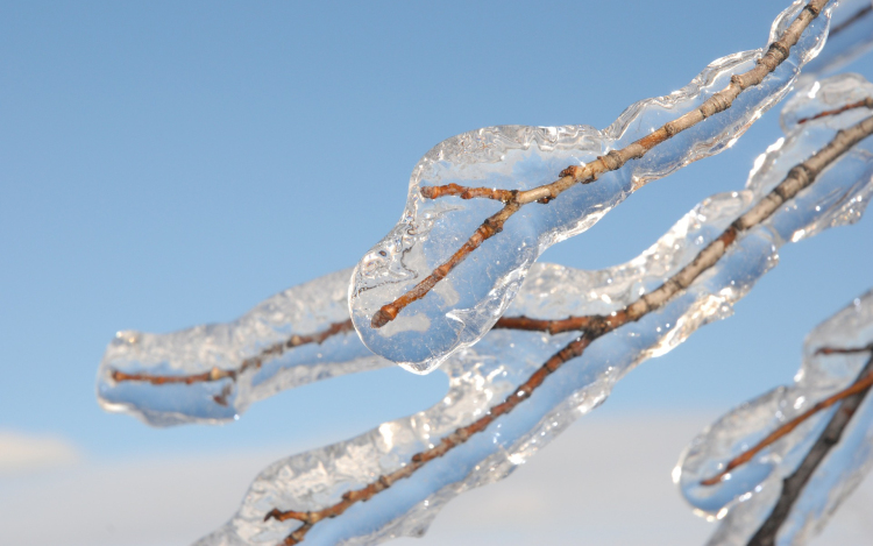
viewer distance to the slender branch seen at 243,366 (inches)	13
